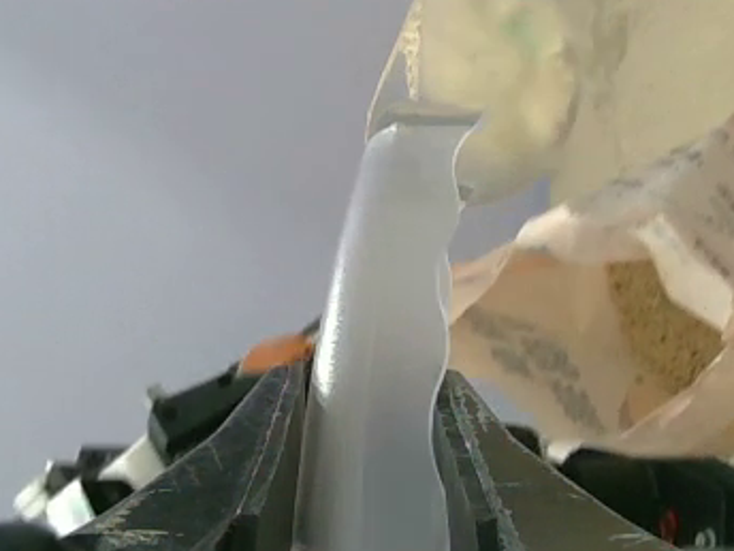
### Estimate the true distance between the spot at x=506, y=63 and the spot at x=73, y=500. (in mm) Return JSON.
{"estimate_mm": 297}

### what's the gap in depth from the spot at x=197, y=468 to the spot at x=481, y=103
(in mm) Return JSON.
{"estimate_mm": 79}

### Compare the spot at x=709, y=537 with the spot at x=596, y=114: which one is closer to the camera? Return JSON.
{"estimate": "spot at x=709, y=537"}

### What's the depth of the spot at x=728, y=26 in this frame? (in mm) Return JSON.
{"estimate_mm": 507}

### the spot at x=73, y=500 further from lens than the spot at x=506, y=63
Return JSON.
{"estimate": true}

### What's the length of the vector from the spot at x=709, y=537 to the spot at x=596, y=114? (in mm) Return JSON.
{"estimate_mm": 360}

